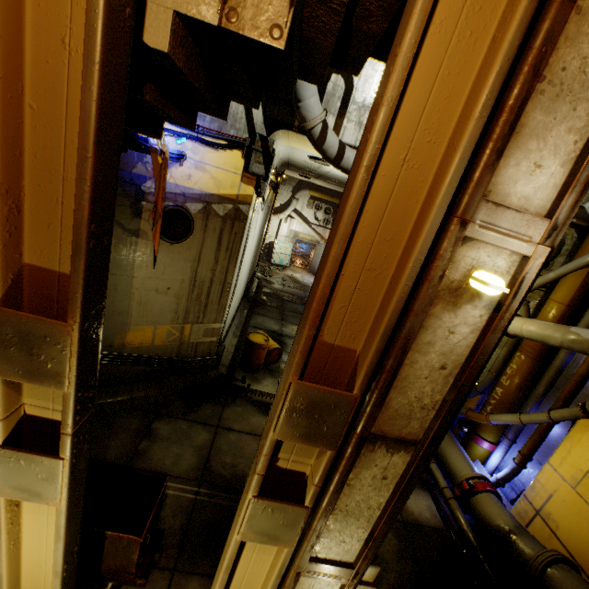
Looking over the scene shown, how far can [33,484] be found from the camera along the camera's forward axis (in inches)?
81.2

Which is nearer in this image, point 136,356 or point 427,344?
point 427,344

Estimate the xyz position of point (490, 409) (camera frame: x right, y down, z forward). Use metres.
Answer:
(5.55, 3.28, 8.35)

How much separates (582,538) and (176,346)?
958 centimetres

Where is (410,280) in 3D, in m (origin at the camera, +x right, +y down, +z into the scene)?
(0.65, -0.08, 1.64)

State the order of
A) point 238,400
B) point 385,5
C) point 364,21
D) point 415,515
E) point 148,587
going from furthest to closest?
point 238,400
point 415,515
point 148,587
point 364,21
point 385,5

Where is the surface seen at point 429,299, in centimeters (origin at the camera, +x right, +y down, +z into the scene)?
(78, 3, 170)

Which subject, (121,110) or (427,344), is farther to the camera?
(427,344)

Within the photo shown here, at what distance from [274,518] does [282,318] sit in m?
12.7

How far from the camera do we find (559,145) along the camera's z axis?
4.93ft

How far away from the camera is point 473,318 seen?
5.94 ft

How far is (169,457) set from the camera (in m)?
6.30

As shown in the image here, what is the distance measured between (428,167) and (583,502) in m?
8.28

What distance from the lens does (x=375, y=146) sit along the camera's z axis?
1421 mm

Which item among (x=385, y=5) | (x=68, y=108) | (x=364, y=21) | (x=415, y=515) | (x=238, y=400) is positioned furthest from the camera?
(x=238, y=400)

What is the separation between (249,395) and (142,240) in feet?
17.4

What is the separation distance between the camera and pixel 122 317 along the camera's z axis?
21.5ft

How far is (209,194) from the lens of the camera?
650 cm

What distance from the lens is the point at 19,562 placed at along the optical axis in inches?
101

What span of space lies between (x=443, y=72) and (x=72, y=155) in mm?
1958

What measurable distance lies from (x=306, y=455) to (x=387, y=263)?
1568 mm

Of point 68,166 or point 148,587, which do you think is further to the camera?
point 148,587

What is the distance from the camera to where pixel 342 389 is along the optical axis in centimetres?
207
